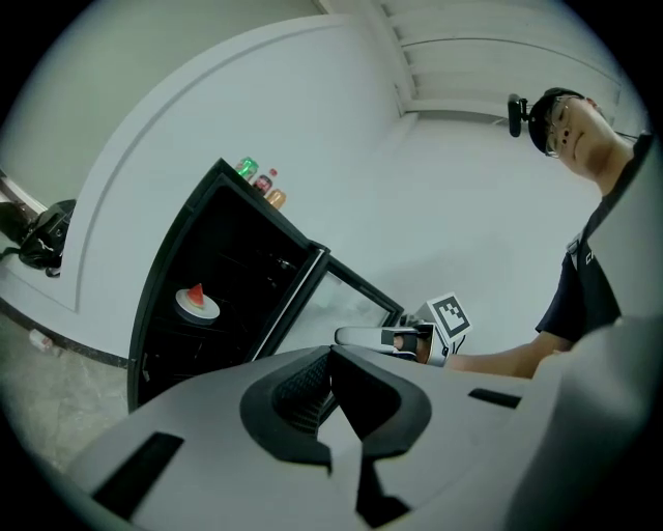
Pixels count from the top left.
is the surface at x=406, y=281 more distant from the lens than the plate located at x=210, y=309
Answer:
yes
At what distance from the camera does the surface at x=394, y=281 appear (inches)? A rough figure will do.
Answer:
27 in
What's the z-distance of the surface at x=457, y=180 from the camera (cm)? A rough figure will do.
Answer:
70 cm
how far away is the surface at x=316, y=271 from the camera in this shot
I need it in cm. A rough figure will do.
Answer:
47 cm
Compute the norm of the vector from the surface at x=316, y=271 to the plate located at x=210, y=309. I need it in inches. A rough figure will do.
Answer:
16 in
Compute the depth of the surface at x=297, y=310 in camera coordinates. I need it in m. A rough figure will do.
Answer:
0.47 m
